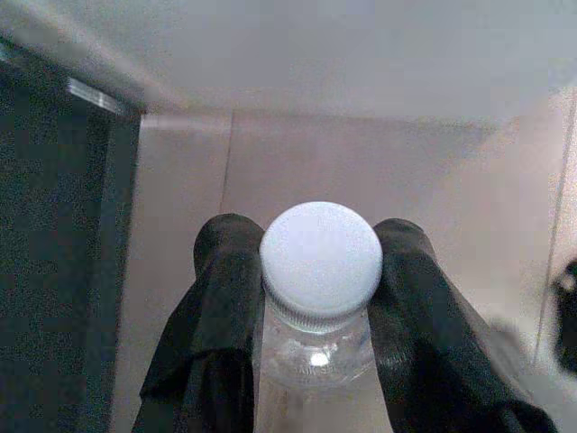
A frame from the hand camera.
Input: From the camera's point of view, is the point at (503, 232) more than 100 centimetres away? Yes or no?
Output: no
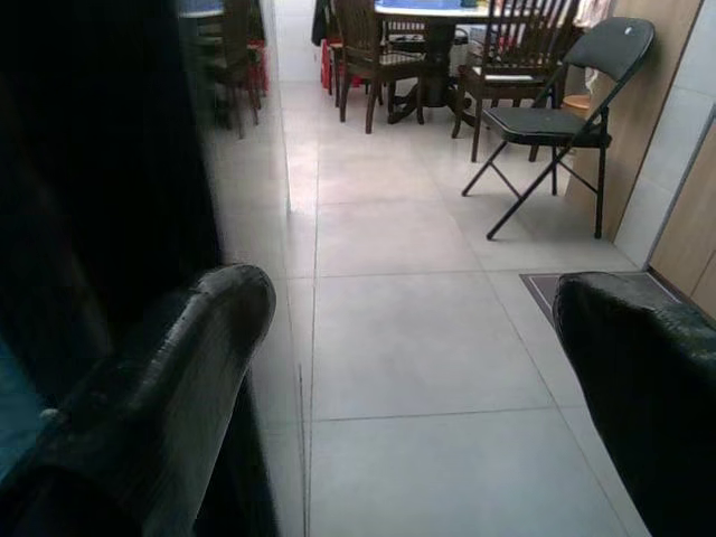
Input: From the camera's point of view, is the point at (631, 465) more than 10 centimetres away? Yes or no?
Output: no
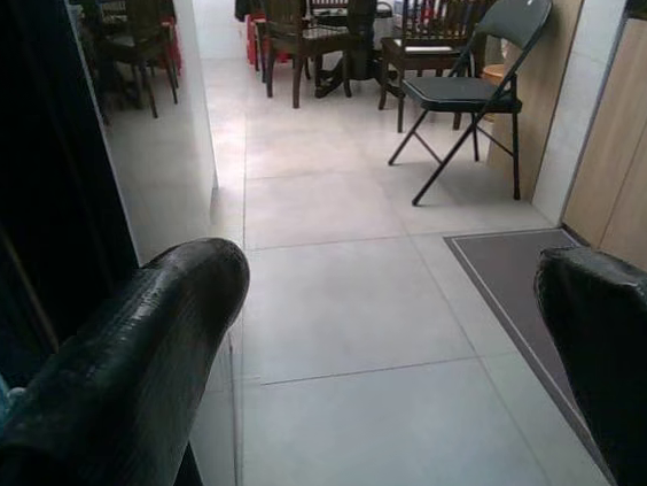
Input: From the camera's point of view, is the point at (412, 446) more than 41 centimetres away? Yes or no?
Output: yes
